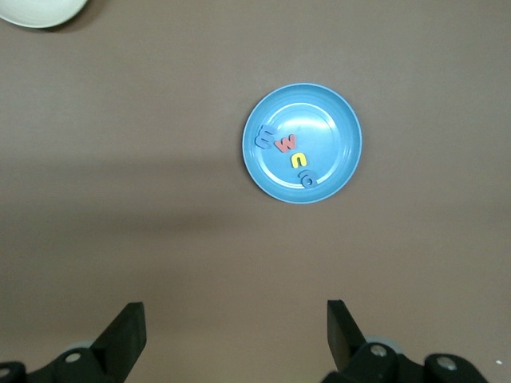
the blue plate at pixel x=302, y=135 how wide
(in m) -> 0.197m wide.
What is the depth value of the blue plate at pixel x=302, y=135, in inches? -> Its depth is about 20.7in.
